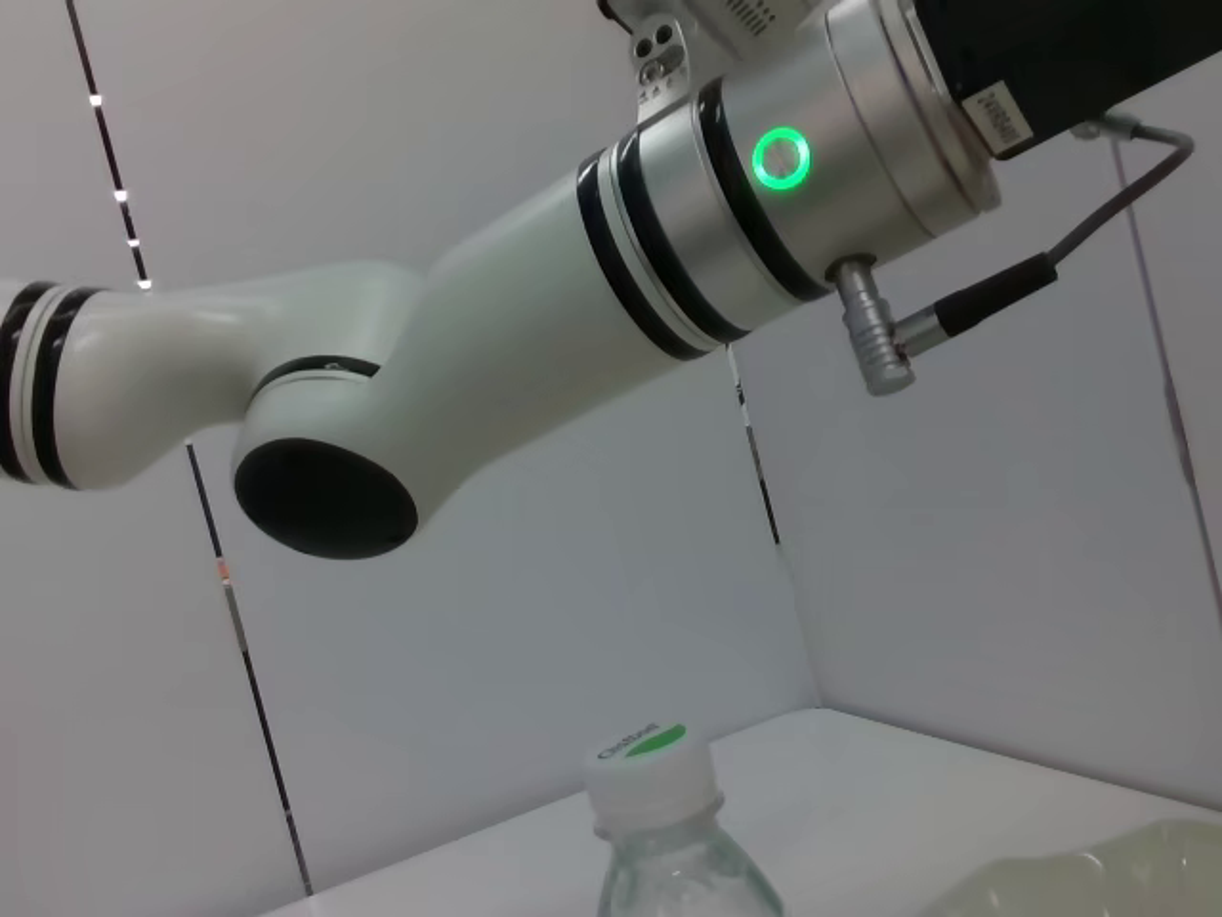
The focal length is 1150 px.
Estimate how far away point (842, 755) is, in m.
0.80
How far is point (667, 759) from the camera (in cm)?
27.2
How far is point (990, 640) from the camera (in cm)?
71.4
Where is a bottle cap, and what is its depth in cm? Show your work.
Position in the image: (652, 778)
Opposite edges: (588, 793), (711, 760)
Size in pixels = sqrt((711 - 588)**2 + (793 - 760)**2) = 127 px
Actual size ~ 3.1 cm
Depth = focal length * actual size / size in pixels = 1150 * 3.1 / 127 = 28.1 cm
